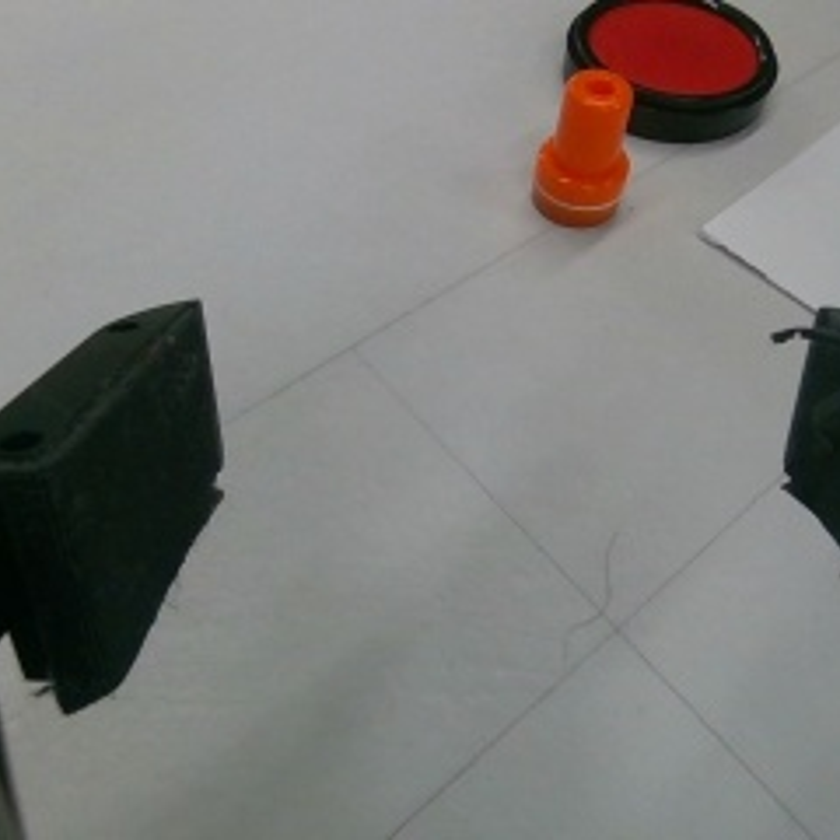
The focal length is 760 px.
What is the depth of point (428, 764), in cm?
13.7
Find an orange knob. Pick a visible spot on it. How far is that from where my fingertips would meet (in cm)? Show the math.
Where the fingertips would meet: pixel (488, 387), depth: about 10.8 cm
Orange knob: pixel (582, 173), depth: about 20.6 cm
Ahead = object depth - fingertip depth = 20.6 - 10.8 = 9.8 cm
Right of the fingertips: about 3.0 cm
Down from the fingertips: about -6.2 cm
Straight-line distance = sqrt(ahead^2 + right^2 + down^2) = sqrt(9.8^2 + 3.0^2 + (-6.2)^2) = 12.0 cm
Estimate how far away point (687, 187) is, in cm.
22.7
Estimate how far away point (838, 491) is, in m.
0.093
